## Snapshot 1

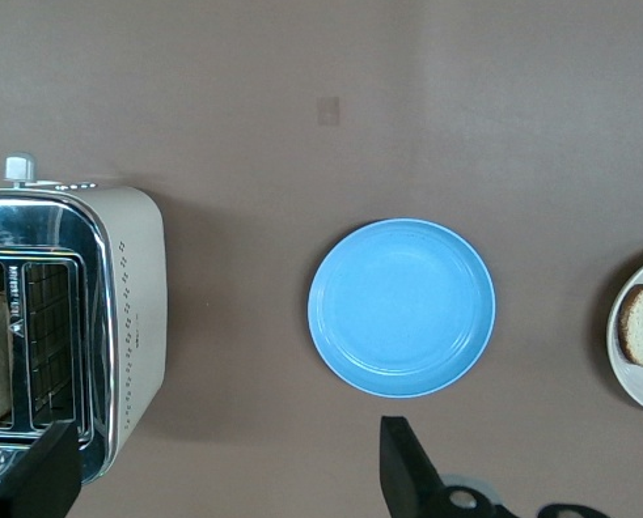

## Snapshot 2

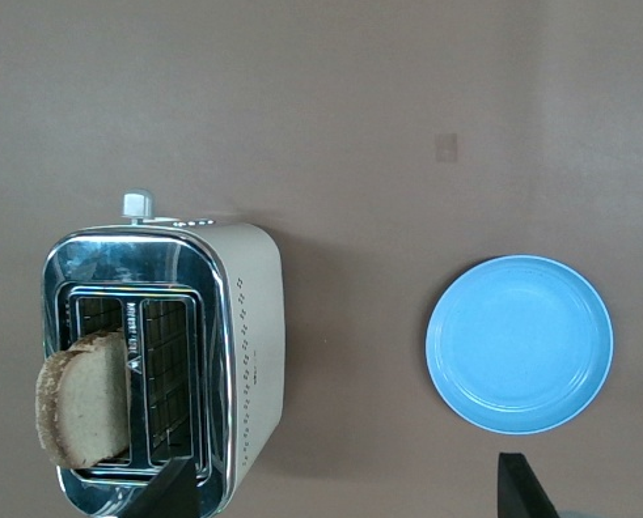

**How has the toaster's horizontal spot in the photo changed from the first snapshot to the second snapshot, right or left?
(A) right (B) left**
(A)

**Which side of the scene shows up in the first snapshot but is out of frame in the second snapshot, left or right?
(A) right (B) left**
(A)

